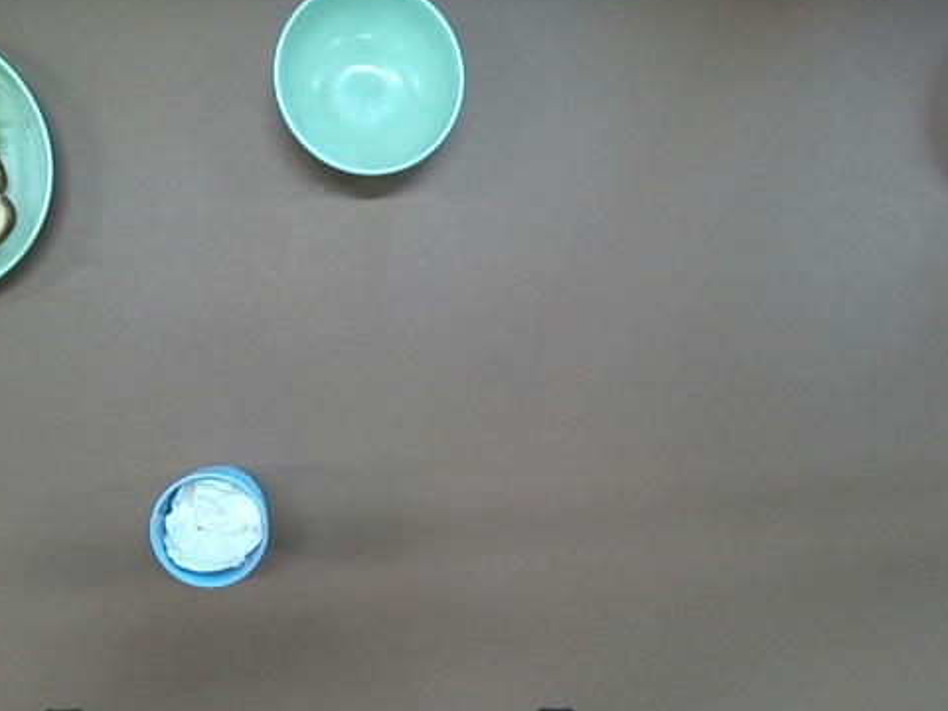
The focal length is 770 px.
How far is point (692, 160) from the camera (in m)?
0.617
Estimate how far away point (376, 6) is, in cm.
55.0
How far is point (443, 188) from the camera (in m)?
0.603
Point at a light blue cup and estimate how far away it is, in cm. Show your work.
Position in the image: (366, 72)
Edges: (275, 76), (463, 76)
Size in pixels = 463 - 275 = 188 px
Real size ≈ 13.5 cm
Distance from the camera = focal length · real size / size in pixels = 770 · 13.5 / 188 = 55.3 cm
